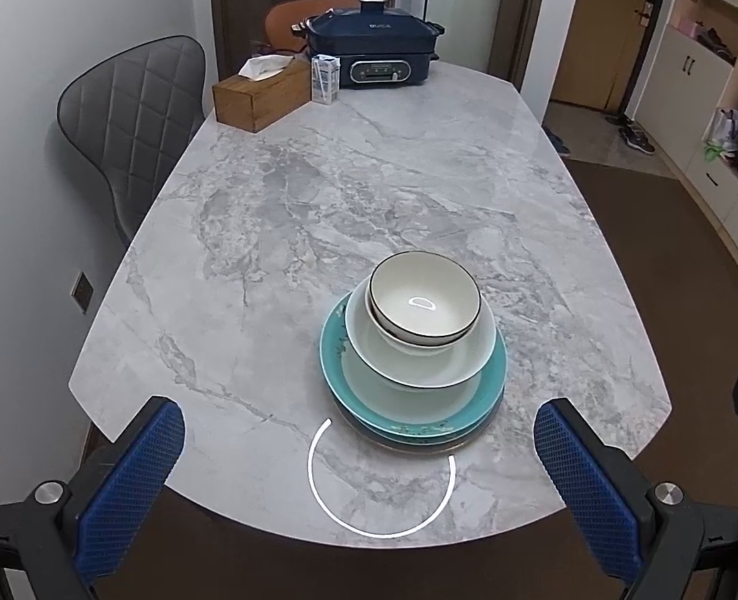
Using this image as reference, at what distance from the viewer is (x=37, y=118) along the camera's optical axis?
725 millimetres

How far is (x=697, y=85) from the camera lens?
6.496 feet

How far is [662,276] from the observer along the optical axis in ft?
5.626

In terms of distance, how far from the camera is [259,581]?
3.045 ft

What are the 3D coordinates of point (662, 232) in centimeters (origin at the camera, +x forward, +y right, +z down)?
(193.0, 163.1, -35.4)

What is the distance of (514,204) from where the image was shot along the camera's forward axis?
0.709 metres

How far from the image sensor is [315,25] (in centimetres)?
86.7

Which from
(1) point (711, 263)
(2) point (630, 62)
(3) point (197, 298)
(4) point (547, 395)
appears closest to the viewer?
(4) point (547, 395)

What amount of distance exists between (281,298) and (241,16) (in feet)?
6.024

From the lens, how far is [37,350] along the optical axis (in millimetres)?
842

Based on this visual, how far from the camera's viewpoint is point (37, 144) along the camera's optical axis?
2.462ft

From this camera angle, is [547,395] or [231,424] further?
[547,395]

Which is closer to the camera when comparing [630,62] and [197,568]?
[197,568]

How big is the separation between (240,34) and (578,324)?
6.625 feet

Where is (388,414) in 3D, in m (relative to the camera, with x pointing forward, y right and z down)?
(0.430, 0.021, 0.118)

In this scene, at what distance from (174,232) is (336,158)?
1.070ft

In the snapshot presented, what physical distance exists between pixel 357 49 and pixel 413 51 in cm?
14.4

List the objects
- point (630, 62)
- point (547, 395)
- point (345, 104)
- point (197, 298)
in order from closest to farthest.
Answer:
point (547, 395) < point (197, 298) < point (345, 104) < point (630, 62)

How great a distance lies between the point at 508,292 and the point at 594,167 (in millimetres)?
2184

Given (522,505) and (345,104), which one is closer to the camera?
(522,505)

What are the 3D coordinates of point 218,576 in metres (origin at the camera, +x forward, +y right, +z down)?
(0.920, -0.399, 0.751)

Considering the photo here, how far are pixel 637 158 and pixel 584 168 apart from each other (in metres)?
0.705

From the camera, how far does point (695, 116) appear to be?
2087 millimetres
